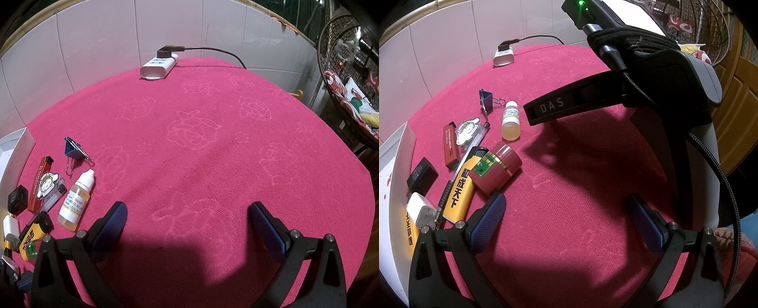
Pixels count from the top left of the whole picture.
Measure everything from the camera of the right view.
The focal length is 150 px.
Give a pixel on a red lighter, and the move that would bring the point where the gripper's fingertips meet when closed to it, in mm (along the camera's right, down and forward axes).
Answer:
(450, 147), offset (-132, -44, -3)

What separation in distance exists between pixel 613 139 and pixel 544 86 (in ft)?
0.47

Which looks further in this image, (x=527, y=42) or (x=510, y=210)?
(x=527, y=42)

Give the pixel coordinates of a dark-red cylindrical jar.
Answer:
(496, 168)

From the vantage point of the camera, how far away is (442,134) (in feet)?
0.51

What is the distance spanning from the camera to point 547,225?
0.10 metres

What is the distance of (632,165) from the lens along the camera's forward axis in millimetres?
129

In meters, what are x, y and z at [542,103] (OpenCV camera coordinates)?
(-0.017, -0.037, 0.099)

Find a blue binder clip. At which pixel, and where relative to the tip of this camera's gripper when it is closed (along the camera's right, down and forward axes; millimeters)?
(487, 99), offset (-104, -108, 31)

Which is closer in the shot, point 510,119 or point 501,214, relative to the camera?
point 501,214

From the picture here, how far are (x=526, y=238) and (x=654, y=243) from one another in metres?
0.09

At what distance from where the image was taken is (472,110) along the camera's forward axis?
185 mm

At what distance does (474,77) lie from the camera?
0.888 ft

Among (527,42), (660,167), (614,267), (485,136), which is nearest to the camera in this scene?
(614,267)

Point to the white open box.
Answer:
(401, 151)

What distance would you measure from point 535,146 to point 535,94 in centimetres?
10.2

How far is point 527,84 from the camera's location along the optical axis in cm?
22.2

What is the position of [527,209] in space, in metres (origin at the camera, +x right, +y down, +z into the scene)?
(-0.031, 0.042, 0.106)

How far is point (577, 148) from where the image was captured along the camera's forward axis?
14.2cm

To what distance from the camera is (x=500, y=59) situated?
283 millimetres

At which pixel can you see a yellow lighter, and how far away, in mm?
(458, 189), 99 mm

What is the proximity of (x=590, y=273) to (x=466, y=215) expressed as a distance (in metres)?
0.11
